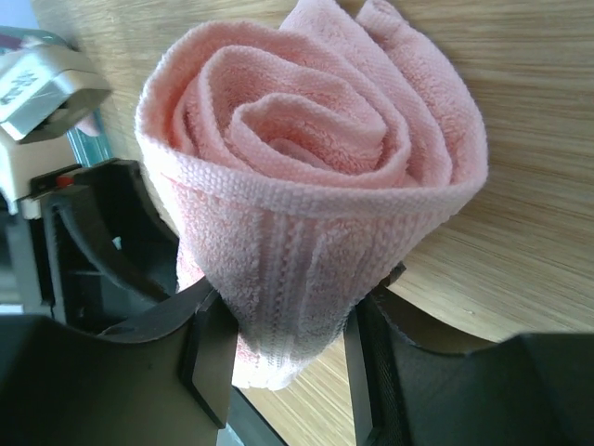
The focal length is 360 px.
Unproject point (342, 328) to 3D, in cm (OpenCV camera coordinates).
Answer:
(1.4, 3.3, 11.4)

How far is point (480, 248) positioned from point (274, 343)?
7.7 cm

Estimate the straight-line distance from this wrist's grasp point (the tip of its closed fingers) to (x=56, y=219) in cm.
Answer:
10.4

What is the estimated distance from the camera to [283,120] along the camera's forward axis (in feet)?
0.292

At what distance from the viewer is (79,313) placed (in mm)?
180

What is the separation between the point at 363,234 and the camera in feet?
0.253

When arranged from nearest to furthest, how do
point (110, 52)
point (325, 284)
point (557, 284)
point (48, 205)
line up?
point (325, 284)
point (557, 284)
point (48, 205)
point (110, 52)

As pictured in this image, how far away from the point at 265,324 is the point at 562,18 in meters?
0.109

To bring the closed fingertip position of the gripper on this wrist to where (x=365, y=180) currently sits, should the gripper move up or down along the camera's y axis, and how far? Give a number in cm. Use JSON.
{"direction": "up", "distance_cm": 2.7}

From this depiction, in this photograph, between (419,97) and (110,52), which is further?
(110,52)

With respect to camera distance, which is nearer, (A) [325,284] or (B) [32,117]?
(A) [325,284]

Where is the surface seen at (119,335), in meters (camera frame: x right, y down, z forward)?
(-0.033, 0.021, 0.067)

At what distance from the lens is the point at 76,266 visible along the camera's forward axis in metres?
0.171

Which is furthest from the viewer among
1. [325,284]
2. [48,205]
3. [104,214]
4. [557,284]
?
[104,214]

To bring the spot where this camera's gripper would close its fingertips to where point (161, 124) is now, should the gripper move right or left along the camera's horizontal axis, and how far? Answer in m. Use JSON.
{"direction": "left", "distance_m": 0.028}

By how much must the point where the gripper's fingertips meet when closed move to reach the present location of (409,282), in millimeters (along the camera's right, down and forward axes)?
(51, 8, 7)

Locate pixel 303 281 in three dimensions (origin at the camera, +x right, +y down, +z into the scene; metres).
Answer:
(0.001, 0.014, 0.087)

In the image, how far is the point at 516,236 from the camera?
0.375 feet

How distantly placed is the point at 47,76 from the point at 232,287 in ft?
0.450

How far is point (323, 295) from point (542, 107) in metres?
0.078

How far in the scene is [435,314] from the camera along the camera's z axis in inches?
5.96

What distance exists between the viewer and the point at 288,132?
91 mm

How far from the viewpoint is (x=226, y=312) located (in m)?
0.111

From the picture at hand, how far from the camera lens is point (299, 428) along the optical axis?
31.7cm

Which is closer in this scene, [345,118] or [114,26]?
[345,118]

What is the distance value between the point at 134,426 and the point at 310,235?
0.150 feet

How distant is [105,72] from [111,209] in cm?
22.2
